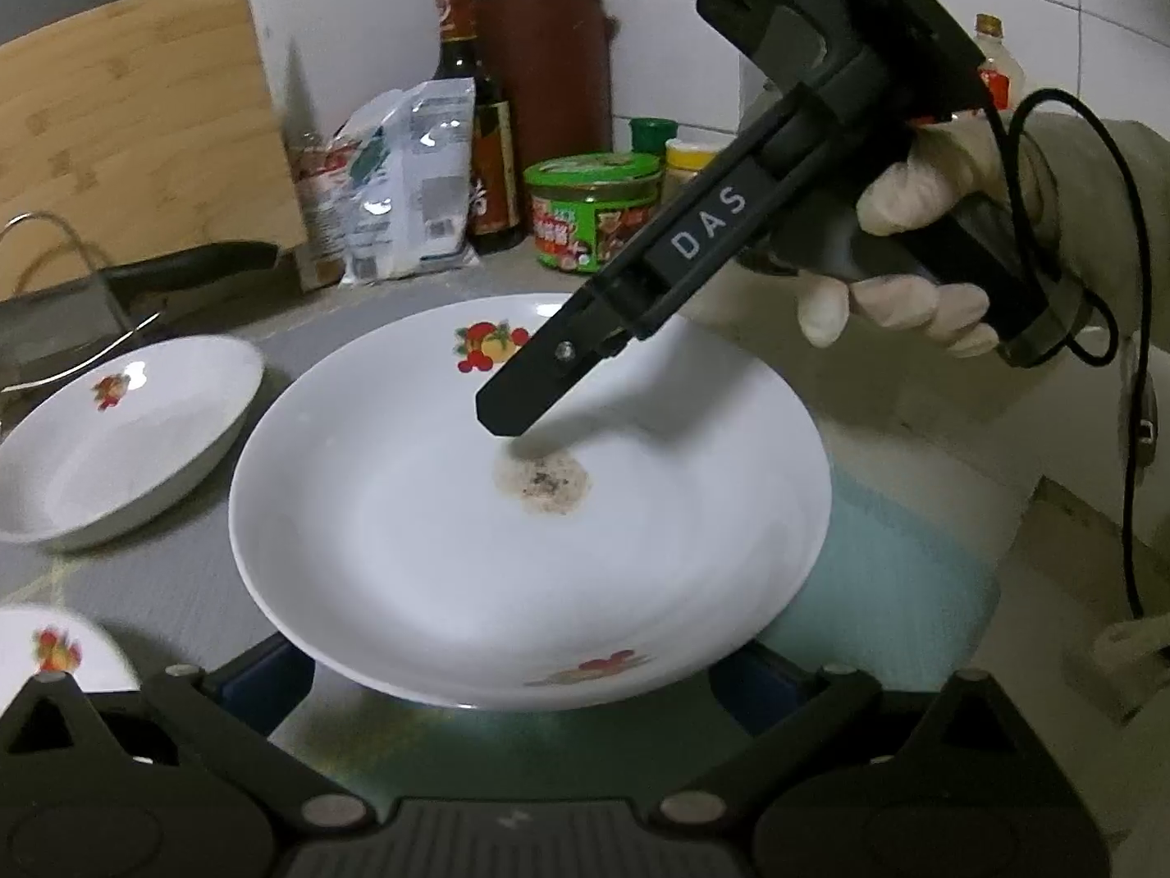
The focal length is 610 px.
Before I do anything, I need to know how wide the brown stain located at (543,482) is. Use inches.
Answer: 1.1 in.
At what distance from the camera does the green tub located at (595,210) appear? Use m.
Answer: 0.394 m.
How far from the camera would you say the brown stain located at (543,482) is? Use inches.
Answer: 7.6 in.
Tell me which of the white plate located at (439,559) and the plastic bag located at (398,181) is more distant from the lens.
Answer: The plastic bag.
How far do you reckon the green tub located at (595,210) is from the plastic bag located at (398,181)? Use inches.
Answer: 5.9 in.
